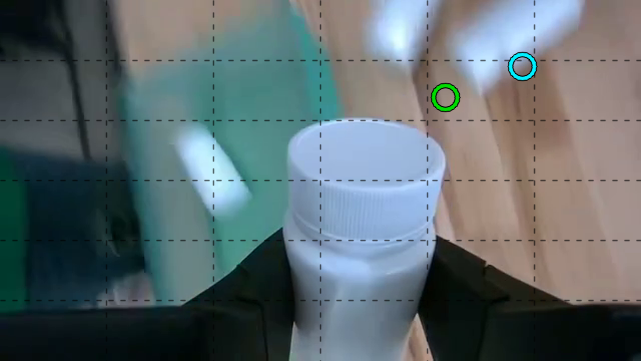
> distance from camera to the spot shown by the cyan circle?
223mm
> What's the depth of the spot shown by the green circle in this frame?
245mm
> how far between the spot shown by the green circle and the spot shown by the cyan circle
54mm
